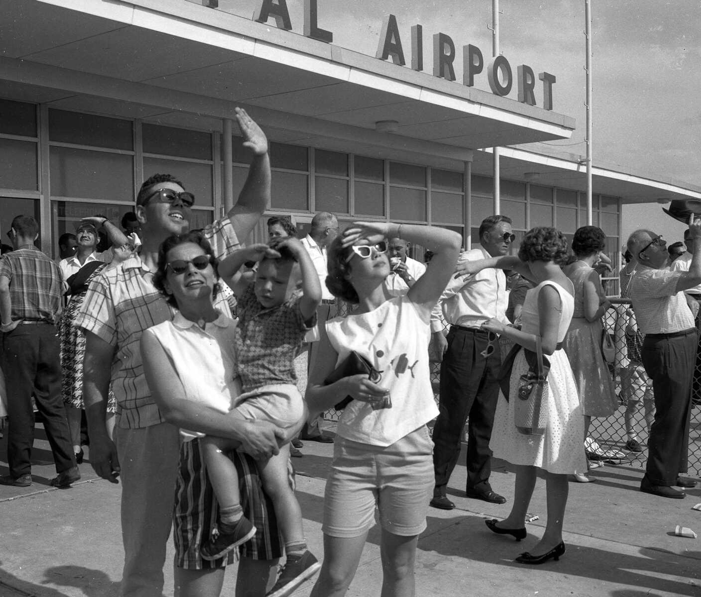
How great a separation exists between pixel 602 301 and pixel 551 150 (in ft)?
49.0

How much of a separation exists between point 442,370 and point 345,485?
9.26ft

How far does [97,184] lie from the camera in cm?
1163

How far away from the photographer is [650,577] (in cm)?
422

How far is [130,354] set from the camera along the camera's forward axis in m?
2.94

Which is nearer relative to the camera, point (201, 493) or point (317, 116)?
point (201, 493)

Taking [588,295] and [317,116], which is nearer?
[588,295]

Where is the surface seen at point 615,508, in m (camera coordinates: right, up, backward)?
(1.88, -1.49, -5.51)

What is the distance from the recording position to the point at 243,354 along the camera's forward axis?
8.79 ft

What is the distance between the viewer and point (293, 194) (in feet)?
48.8

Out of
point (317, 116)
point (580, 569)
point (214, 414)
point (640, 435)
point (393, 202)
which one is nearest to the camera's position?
point (214, 414)

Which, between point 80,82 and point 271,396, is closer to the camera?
point 271,396

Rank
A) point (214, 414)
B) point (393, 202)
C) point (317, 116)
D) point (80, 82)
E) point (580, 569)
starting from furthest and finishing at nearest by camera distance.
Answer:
1. point (393, 202)
2. point (317, 116)
3. point (80, 82)
4. point (580, 569)
5. point (214, 414)

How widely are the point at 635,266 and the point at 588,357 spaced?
106cm

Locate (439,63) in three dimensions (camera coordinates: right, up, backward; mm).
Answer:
(1591, 4219, -13922)

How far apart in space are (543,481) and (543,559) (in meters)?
1.95

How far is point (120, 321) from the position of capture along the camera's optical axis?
2.96 m

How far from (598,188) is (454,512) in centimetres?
2203

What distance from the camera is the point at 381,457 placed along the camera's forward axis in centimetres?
296

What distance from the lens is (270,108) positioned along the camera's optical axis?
1263cm

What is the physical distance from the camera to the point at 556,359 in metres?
4.74

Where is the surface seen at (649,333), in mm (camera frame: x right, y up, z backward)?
(2276, -268, -5914)

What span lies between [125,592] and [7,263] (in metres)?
3.88
